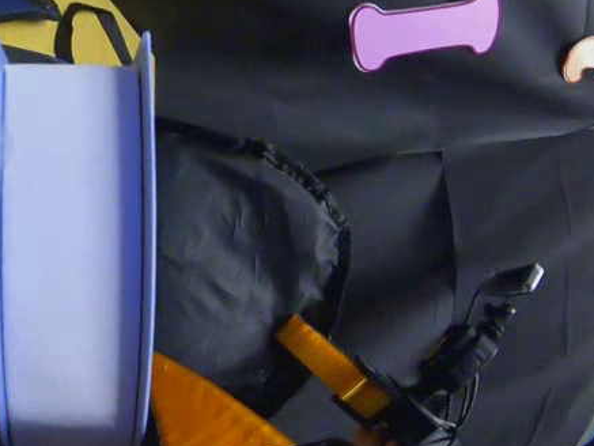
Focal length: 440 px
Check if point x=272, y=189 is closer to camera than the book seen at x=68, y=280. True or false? false
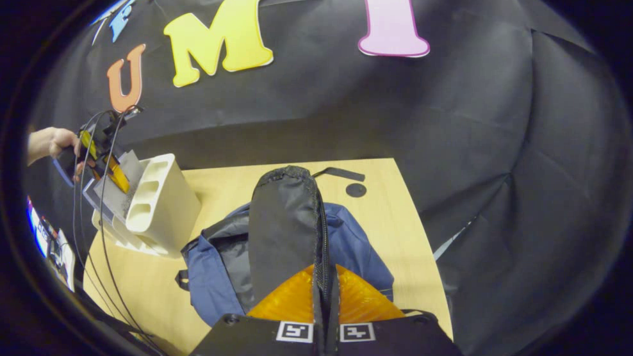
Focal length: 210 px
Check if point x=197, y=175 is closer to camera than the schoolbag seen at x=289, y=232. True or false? false
